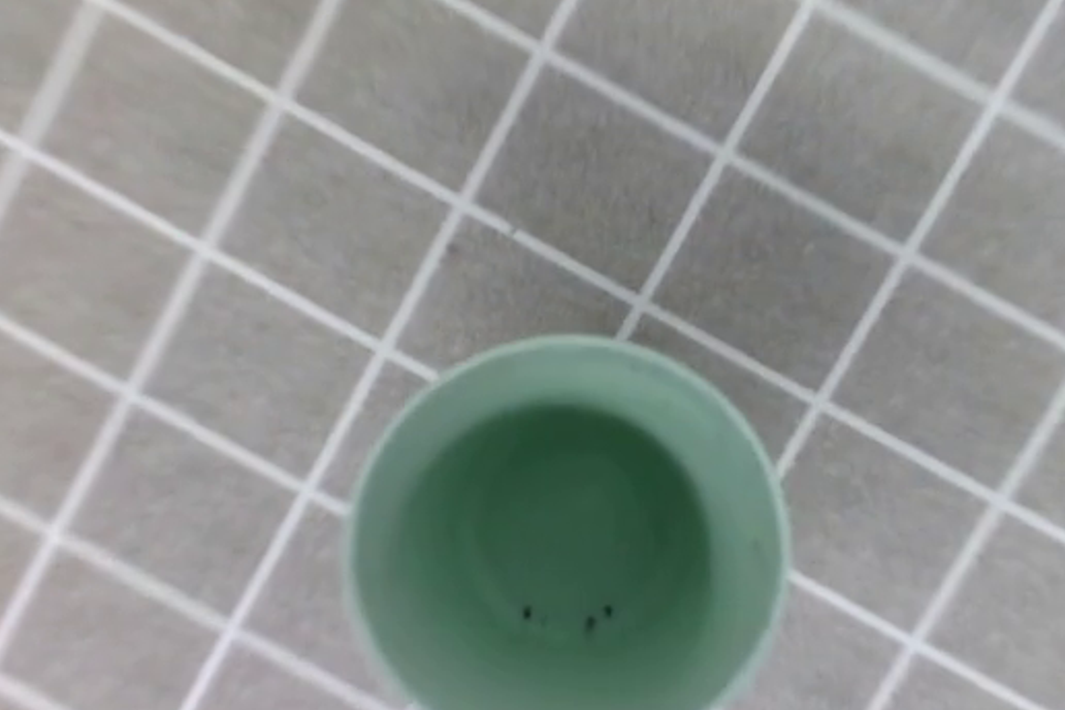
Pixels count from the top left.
<question>Tell me how wide the cup at (566, 564) is. In centimeters, please.</question>
<answer>8.5 cm.</answer>
<question>depth from camera for the cup at (566, 564)
In centimeters, please.</question>
<answer>33.4 cm.</answer>
